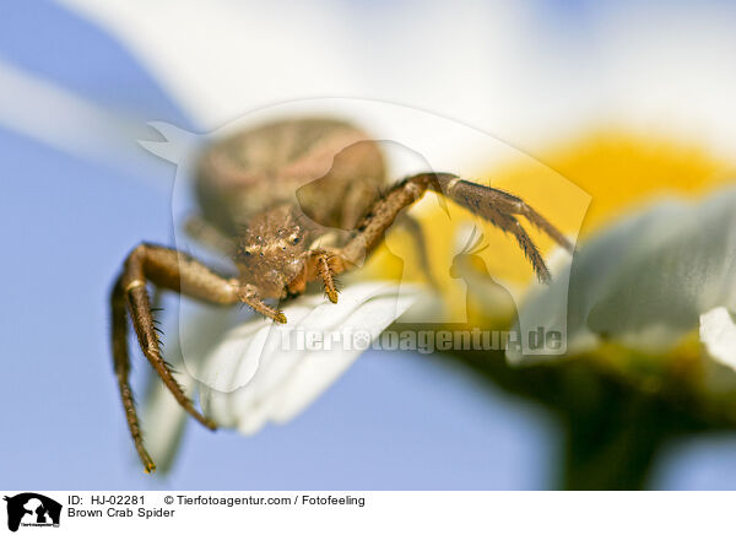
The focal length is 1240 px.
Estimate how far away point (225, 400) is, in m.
0.032
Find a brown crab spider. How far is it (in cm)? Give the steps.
Pixel: (285, 233)
Edges: (112, 307), (506, 193)
Apparent size = √((506 - 112)² + (307 - 193)²) = 410 px
Physical size ≈ 1.1 cm
Distance = focal length · physical size / apparent size = 1240 · 1.1 / 410 = 3.3 cm
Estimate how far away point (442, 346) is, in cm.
3.4
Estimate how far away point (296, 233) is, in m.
0.033
